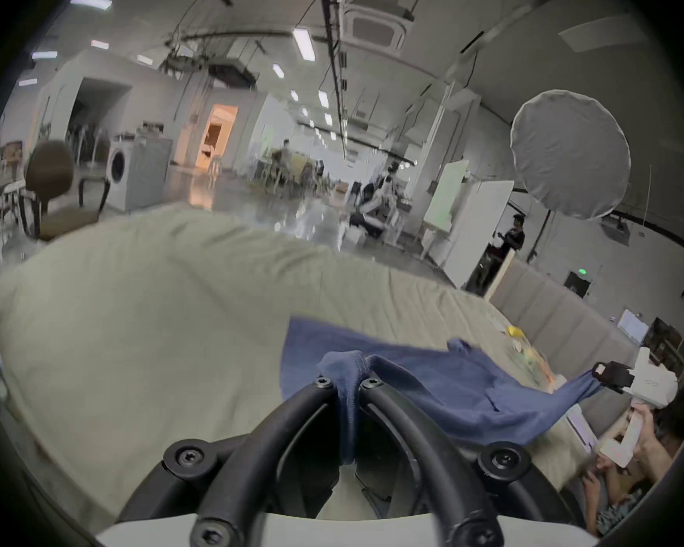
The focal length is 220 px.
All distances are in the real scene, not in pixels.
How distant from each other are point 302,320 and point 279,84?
8.111 m

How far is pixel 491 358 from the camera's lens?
0.608 metres

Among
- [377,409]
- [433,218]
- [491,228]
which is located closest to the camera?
[377,409]

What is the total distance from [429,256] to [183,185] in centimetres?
525.7

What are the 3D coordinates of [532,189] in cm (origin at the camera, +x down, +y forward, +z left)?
(-54.8, 100.7, -124.1)

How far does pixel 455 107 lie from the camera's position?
147.14 inches

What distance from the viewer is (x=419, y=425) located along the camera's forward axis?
0.196ft

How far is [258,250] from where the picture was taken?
754 mm

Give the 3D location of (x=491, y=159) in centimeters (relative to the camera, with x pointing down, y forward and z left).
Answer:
(-369.1, 541.0, -480.3)

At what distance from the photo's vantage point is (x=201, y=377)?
270mm

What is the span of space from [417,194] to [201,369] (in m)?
6.101

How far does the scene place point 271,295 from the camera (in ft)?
1.764

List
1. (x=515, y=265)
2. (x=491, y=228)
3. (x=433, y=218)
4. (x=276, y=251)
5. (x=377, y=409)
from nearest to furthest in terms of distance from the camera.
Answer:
(x=377, y=409) → (x=276, y=251) → (x=515, y=265) → (x=491, y=228) → (x=433, y=218)

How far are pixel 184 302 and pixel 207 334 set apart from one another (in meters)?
0.109

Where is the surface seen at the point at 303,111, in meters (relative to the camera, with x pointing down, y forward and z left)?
(-5.508, 6.109, 1.330)

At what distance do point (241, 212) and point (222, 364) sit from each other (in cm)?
315.1

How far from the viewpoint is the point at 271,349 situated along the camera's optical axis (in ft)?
1.253

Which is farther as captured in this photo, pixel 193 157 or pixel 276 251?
pixel 193 157

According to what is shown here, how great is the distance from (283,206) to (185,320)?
4266 millimetres

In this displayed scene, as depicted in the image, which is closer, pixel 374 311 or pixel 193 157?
pixel 374 311

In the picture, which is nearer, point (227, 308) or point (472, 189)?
point (227, 308)

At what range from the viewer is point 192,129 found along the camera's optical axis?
4939 mm

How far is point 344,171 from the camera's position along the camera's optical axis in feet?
23.599
